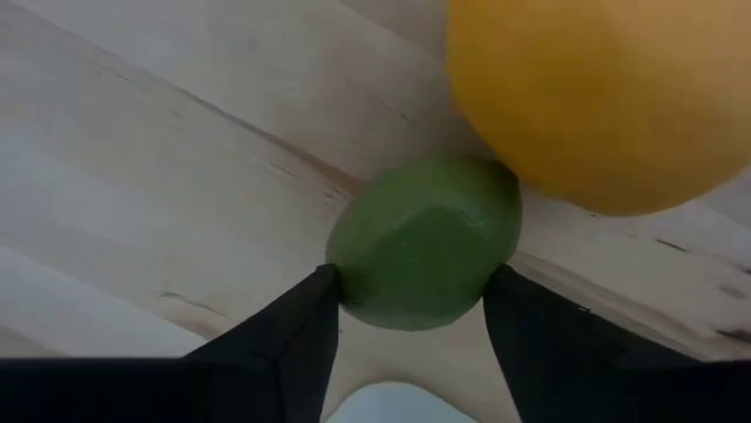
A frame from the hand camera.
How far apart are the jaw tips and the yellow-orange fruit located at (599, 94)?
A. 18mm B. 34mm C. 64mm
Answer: C. 64mm
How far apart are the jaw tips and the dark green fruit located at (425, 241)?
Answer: 19mm.
